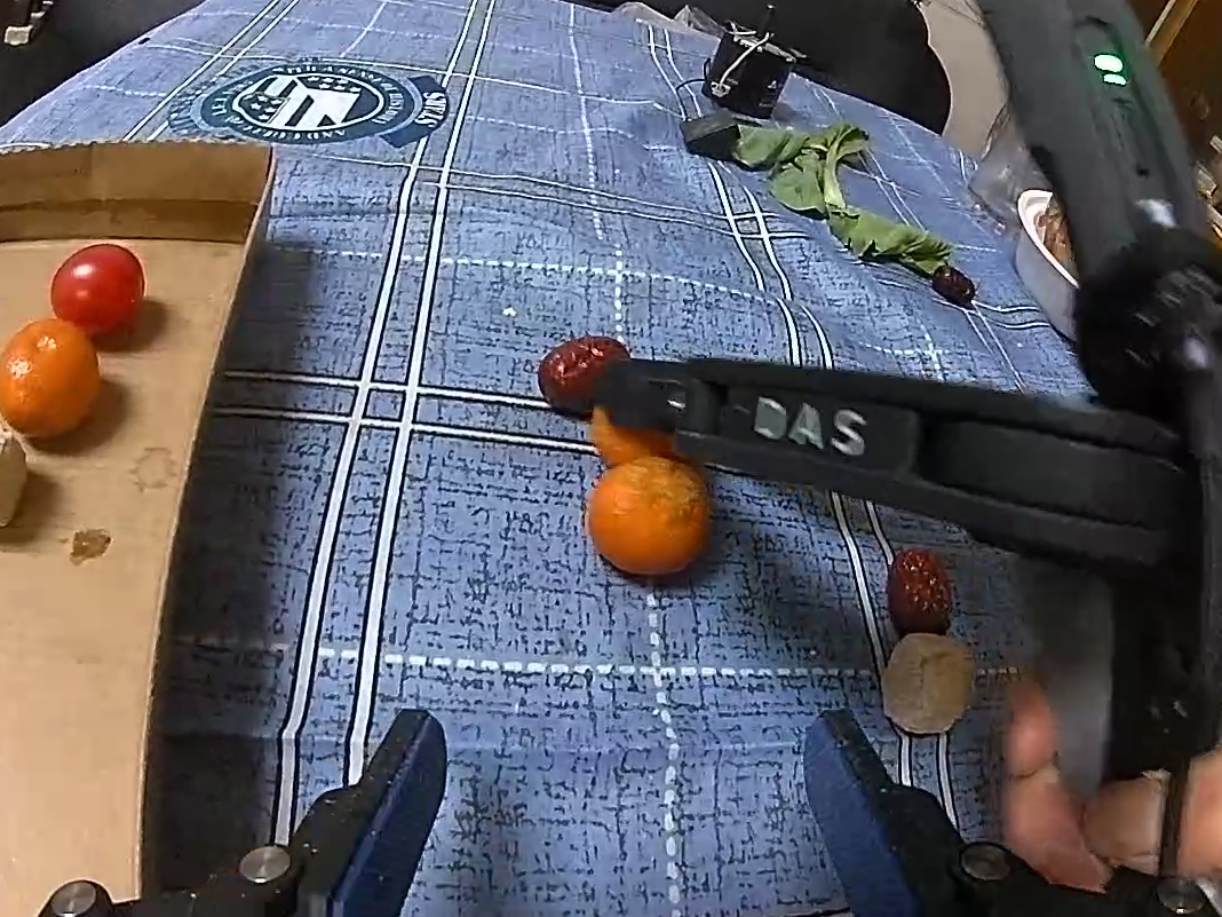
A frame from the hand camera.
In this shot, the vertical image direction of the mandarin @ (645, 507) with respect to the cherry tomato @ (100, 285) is down.
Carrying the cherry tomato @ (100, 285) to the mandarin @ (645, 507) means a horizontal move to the right in the frame.
